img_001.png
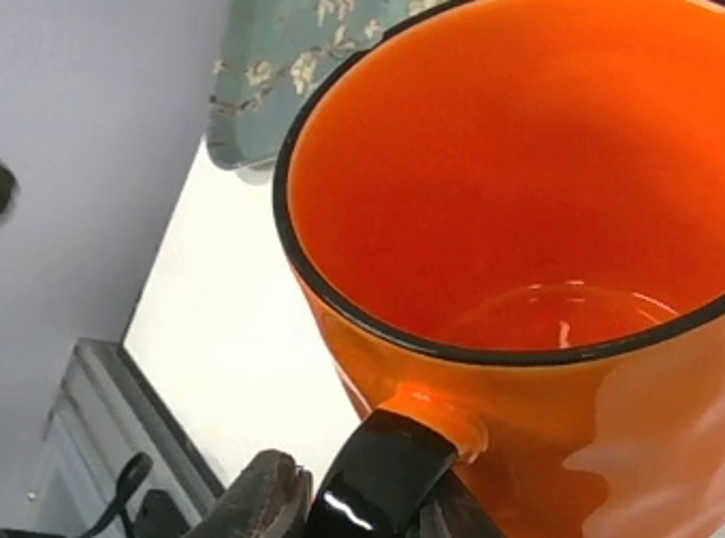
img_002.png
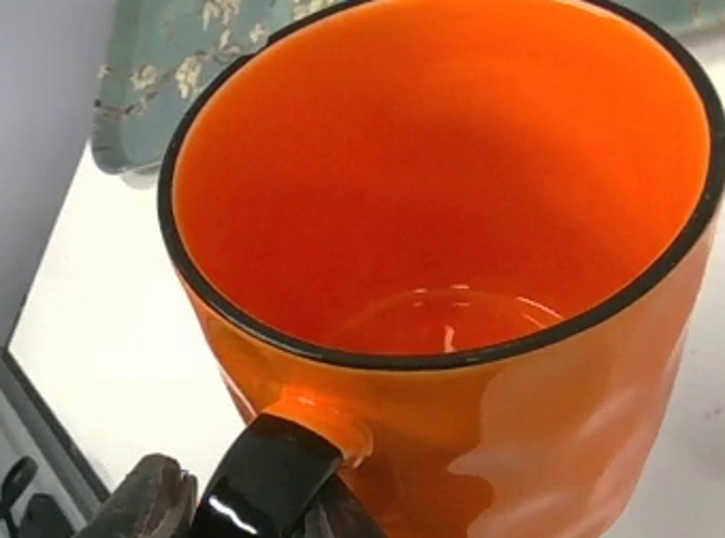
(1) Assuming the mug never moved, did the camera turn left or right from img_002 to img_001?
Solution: left
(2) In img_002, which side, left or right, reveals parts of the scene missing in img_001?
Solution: right
